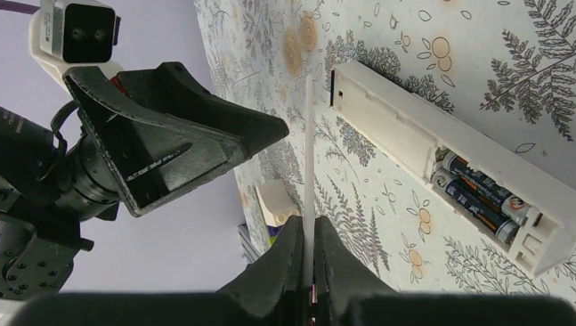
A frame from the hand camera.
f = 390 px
Estimate how far the surface at [165, 155] lies from the surface at [477, 222] in the physical scene. Measure in cm. 18.3 cm.
Estimate how far the surface at [460, 129] lies from the surface at [198, 254] in the physical scene. Measure in cm. 75.8 cm.
Estimate how far the surface at [118, 129] lies from the surface at [3, 257] in the physical scene. Measure in cm. 16.7 cm.
how far away is the surface at [118, 129] from the camera in this shot
Measure in cm. 25.2 cm.
